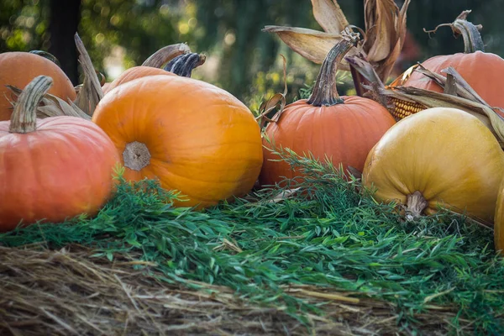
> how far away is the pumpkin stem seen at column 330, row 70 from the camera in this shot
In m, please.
1.58
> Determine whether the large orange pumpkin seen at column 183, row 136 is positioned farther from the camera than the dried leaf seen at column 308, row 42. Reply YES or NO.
NO.
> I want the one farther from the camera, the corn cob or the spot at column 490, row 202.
corn cob
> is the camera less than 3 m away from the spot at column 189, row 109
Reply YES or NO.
YES.
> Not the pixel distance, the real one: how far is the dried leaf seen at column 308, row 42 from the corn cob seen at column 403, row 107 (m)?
0.26
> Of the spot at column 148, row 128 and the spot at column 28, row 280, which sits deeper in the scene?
spot at column 148, row 128
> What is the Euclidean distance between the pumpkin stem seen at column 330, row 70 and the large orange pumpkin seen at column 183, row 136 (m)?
0.33
